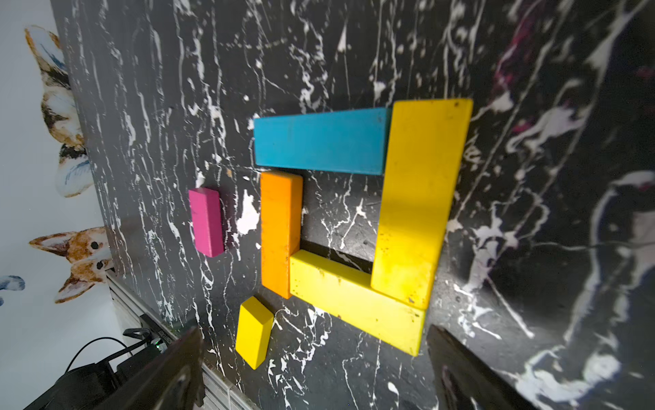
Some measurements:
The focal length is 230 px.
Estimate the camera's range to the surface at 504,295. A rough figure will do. roughly 11 cm
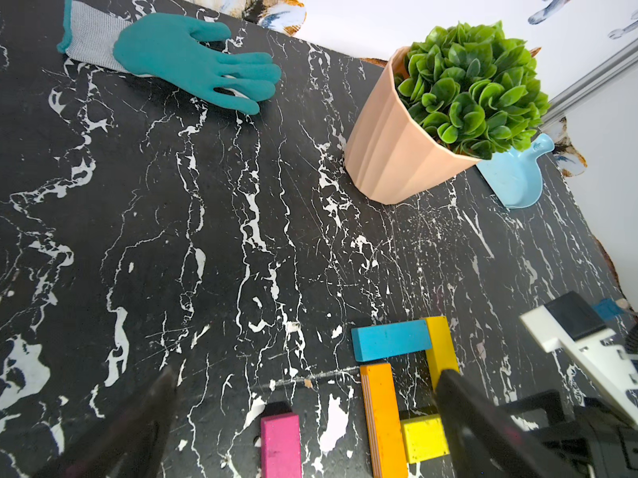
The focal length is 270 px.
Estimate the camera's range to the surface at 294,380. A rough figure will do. roughly 24 cm
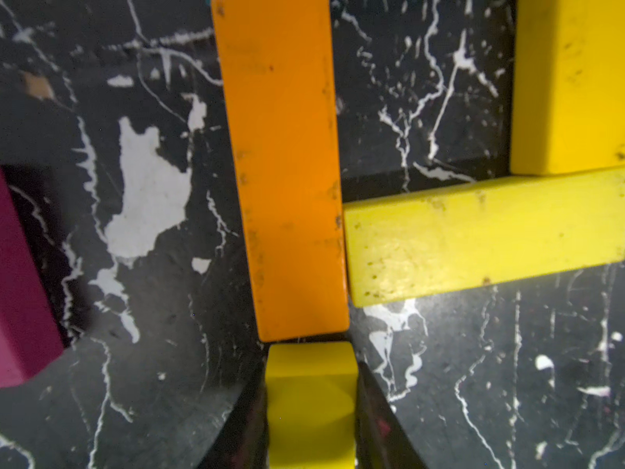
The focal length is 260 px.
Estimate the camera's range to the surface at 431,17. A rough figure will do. roughly 8 cm
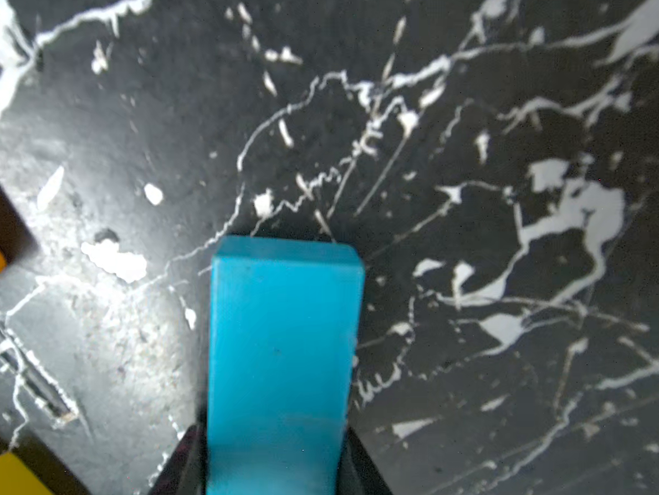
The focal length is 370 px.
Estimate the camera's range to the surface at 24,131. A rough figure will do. roughly 7 cm
